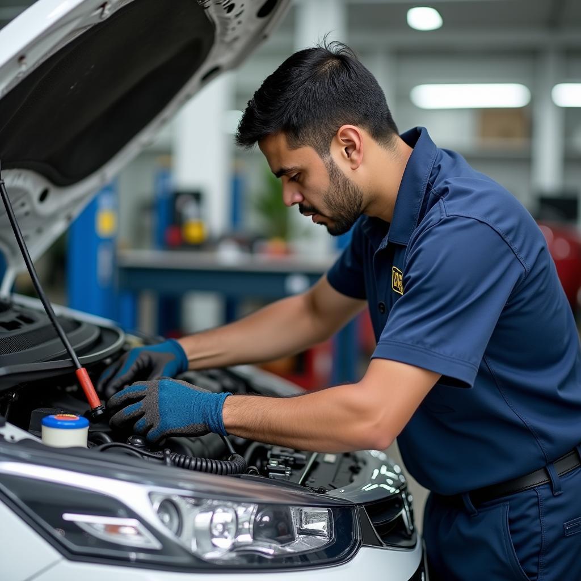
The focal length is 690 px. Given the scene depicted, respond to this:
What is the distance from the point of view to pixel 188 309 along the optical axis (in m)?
6.63

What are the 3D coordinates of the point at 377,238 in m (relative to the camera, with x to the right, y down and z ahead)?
(0.19, -0.11, 1.49)

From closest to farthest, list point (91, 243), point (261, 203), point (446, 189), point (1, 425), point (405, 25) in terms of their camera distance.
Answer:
point (1, 425) → point (446, 189) → point (91, 243) → point (261, 203) → point (405, 25)

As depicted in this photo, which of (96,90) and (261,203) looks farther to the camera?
(261,203)

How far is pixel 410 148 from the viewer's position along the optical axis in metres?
1.41

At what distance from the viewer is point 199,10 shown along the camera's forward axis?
1.41 m

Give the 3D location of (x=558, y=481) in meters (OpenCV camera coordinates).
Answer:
(0.50, 0.36, 1.29)

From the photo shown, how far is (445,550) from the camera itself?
1401mm

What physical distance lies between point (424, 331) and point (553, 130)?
9355mm

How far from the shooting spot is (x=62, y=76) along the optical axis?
127 cm

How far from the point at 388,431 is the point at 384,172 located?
521 millimetres

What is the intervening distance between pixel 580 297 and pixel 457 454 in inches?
252

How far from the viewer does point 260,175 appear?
1100 centimetres

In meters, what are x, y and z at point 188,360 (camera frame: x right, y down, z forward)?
(-0.24, 0.16, 1.62)

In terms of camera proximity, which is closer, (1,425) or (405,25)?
(1,425)

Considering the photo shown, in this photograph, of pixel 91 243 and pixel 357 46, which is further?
pixel 357 46

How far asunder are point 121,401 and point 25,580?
1.26ft

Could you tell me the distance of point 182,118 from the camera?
6.70 metres

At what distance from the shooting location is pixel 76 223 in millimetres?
3965

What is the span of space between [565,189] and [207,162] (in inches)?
221

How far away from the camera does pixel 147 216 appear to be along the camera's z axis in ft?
39.0

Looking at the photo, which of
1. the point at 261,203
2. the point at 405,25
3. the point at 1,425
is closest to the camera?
the point at 1,425

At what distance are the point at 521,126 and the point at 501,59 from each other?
1.01 m
